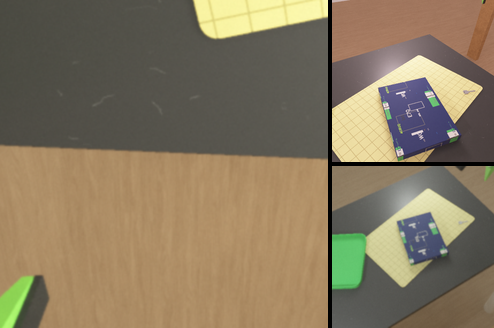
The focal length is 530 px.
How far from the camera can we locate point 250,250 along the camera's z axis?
1.681 m

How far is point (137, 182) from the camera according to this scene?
5.173 feet

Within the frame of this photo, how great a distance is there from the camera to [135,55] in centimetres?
41.3

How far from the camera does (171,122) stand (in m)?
0.441

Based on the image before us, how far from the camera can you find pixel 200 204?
1.600 m

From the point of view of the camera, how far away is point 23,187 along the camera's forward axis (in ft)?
5.322

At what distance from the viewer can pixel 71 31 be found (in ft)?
1.338

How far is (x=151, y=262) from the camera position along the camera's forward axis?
5.717 feet

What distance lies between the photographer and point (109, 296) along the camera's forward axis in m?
1.844
